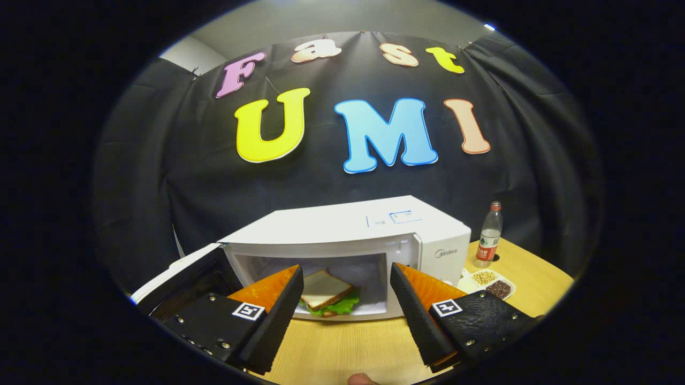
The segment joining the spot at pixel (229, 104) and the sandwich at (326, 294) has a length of 84.5 centimeters.
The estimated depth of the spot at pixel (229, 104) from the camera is 51.8 centimeters.
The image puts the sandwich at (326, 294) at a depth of 27.9 centimeters.
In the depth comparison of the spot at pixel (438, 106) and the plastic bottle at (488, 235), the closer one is the plastic bottle at (488, 235).
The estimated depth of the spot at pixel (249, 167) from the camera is 54.0 centimeters.
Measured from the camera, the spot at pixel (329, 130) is 53.4 centimeters away.
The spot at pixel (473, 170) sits 52.0 centimeters from the camera.
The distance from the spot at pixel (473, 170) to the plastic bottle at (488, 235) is 32.5 centimeters.
